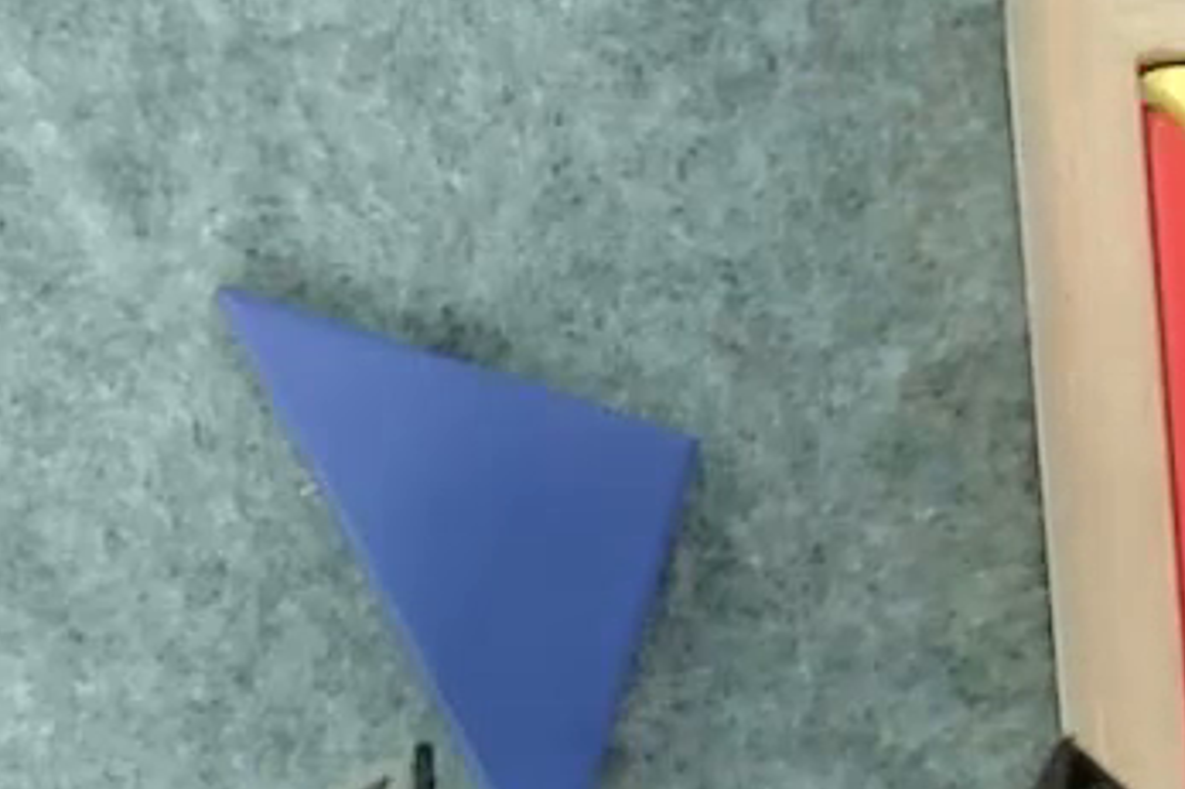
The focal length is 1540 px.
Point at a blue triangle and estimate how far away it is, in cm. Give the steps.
Pixel: (483, 541)
Opposite edges: (382, 597), (679, 435)
Size in pixels = √((679 - 382)² + (597 - 435)²) = 338 px
Real size ≈ 3.2 cm
Distance = focal length · real size / size in pixels = 1540 · 3.2 / 338 = 14.6 cm
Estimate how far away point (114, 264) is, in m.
0.152
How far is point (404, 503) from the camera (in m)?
0.146
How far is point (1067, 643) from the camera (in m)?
0.158
